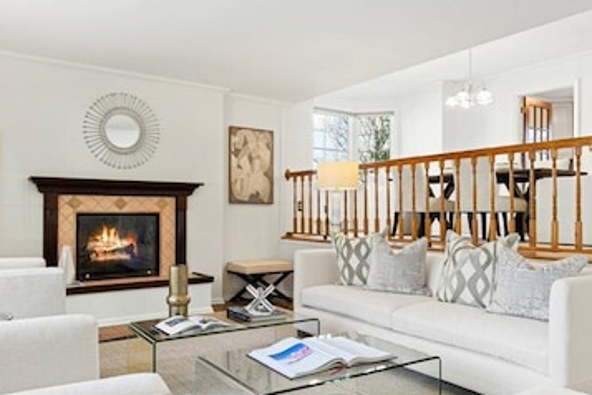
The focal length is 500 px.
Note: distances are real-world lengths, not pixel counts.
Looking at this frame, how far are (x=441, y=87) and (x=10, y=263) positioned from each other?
585cm

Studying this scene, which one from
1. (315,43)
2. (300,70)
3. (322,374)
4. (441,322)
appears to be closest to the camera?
(322,374)

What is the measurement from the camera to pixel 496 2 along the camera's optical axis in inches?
138

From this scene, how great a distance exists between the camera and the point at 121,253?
16.1ft

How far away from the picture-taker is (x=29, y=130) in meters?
4.38

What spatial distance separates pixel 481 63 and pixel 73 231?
5096 millimetres

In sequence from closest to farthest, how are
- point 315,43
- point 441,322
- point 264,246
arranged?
point 441,322 < point 315,43 < point 264,246

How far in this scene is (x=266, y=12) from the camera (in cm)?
354

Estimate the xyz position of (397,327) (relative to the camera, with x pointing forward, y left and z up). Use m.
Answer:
(3.28, -0.63, -0.83)

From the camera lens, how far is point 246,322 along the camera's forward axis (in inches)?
114

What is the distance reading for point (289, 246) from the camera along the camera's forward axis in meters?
6.22

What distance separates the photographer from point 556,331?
97.8 inches

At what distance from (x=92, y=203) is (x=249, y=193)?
1.92 metres

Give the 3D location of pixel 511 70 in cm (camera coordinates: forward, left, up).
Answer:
(672, -272, 162)

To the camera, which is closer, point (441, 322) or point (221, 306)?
point (441, 322)

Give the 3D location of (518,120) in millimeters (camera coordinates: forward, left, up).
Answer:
(6719, -2807, 984)

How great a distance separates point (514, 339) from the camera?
2665 mm

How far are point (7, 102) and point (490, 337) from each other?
421 centimetres

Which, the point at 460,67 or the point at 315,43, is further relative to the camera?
the point at 460,67

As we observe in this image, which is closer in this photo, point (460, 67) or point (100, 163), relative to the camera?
point (100, 163)

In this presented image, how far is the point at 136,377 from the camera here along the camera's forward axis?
3.53ft

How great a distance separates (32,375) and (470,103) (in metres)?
5.36

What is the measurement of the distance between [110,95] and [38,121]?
0.73m
